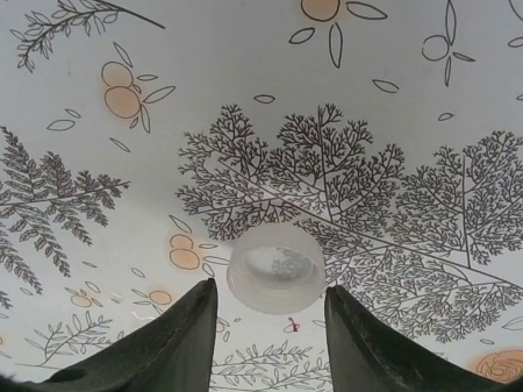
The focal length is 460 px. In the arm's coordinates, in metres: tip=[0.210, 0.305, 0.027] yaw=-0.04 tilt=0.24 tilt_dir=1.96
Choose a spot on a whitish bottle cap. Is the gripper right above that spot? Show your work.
Whitish bottle cap: pixel (277, 263)
Going straight down, the gripper lands at: (275, 261)
Error right in the image: about 0.001 m
Error up in the image: about -0.001 m
Image right, in the arm's axes = (cos(yaw), sin(yaw)) = (cos(-0.04), sin(-0.04)) = (0.999, -0.040)
Image up, in the arm's axes = (-sin(yaw), cos(yaw)) = (0.040, 0.999)
Move = error right * image right + error up * image up = 0.001 * (0.999, -0.040) + (-0.001) * (0.040, 0.999) = (0.001, -0.001) m
Goal = tip + move = (0.210, 0.305) + (0.001, -0.001) = (0.211, 0.304) m
Distance to move = sqrt(0.001^2 + (-0.001)^2) = 0.001 m
Lined up (within 0.02 m)? 0.001 < 0.02, so yes
